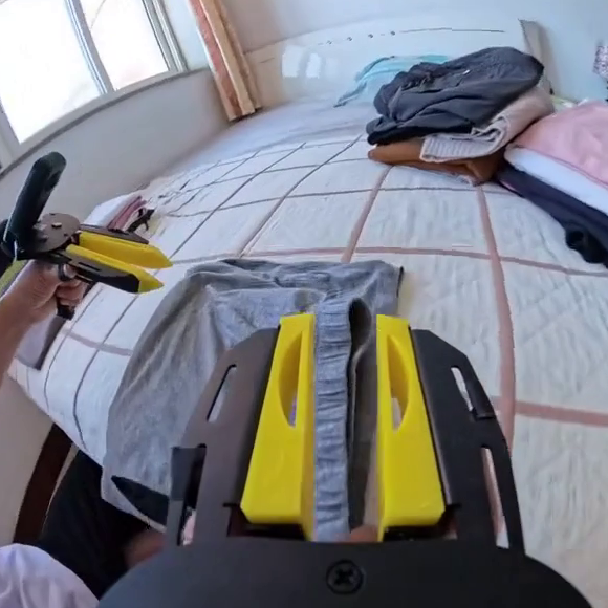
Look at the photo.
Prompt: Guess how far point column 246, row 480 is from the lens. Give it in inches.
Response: 2.4 inches

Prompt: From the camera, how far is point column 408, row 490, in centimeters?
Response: 5.5 centimeters

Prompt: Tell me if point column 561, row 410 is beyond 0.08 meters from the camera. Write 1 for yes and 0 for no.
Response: 1

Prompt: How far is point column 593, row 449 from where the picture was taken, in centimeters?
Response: 13.1 centimeters

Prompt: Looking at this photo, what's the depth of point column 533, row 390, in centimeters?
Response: 18.6 centimeters

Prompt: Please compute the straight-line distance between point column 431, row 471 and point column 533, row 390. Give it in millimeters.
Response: 205 millimeters

